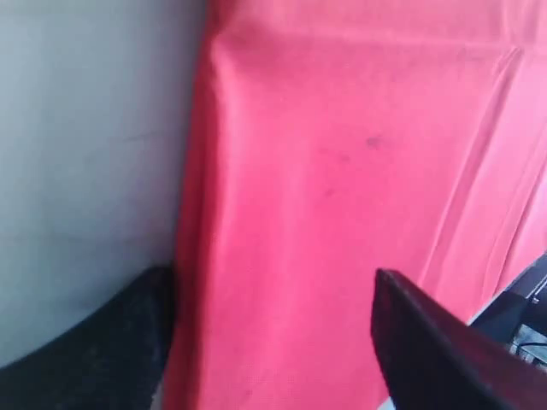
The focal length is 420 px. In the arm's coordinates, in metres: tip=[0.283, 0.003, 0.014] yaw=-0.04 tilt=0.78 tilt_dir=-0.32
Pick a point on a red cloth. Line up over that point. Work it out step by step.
Red cloth: pixel (369, 136)
Going straight down, the gripper lands at: (230, 260)
Error right in the image ~ 0.076 m
Error up in the image ~ 0.017 m
Image right, in the arm's axes = (cos(yaw), sin(yaw)) = (cos(-0.04), sin(-0.04)) = (0.999, -0.040)
Image up, in the arm's axes = (-sin(yaw), cos(yaw)) = (0.040, 0.999)
Move = error right * image right + error up * image up = 0.076 * (0.999, -0.040) + 0.017 * (0.040, 0.999) = (0.077, 0.014) m
New position = tip + move = (0.283, 0.003) + (0.077, 0.014) = (0.360, 0.017) m
Distance to move = sqrt(0.077**2 + 0.014**2) = 0.078 m
Lined up before the move (within 0.02 m)? 0.078 >= 0.02, so no
